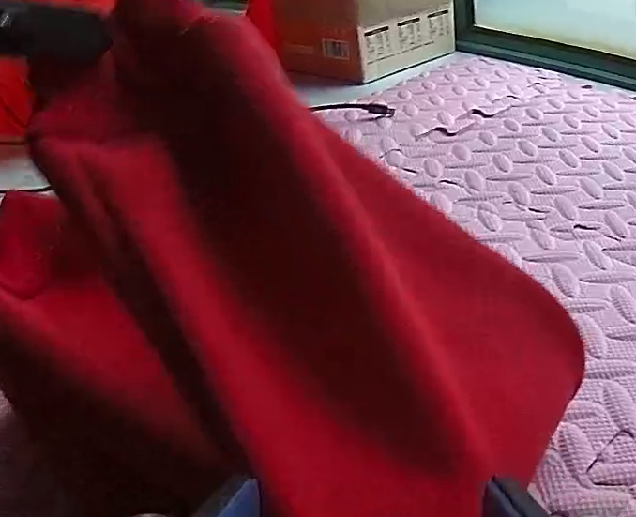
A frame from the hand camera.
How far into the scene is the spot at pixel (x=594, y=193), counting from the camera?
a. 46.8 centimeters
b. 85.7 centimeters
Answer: a.
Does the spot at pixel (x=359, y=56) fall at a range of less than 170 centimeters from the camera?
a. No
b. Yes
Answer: b.
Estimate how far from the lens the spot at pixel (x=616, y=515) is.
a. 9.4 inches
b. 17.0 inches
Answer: a.
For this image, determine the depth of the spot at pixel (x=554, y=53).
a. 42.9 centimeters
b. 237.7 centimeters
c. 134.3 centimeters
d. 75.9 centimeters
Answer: d.
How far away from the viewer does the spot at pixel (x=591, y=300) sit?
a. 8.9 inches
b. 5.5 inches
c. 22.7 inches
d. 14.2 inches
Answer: d.
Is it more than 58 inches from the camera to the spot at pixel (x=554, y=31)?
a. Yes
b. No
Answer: b.
